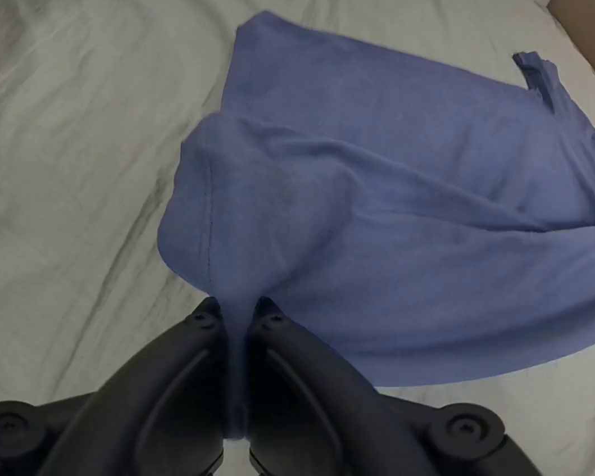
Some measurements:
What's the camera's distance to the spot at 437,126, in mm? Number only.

269

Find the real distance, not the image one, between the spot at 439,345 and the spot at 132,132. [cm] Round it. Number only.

27

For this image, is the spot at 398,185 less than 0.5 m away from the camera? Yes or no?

yes

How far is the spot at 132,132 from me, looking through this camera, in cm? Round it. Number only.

21

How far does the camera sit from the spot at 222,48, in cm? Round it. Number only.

26

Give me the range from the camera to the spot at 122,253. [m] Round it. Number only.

0.18

